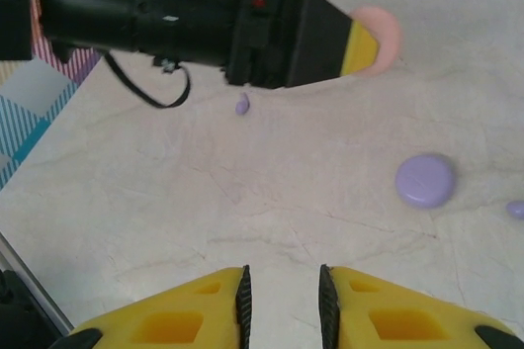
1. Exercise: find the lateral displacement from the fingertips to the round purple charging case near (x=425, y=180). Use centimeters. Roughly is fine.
13 right
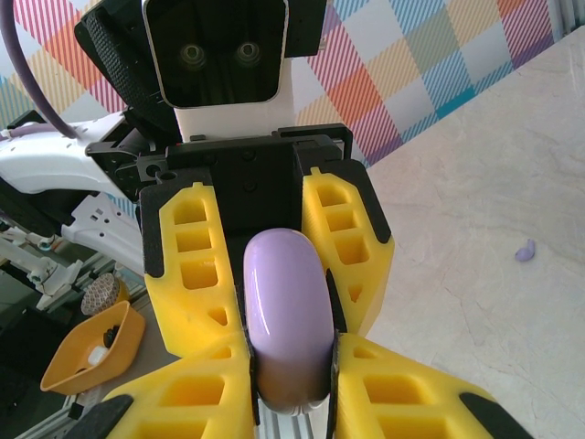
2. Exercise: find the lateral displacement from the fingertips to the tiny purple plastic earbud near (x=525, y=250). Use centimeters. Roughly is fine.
28 right
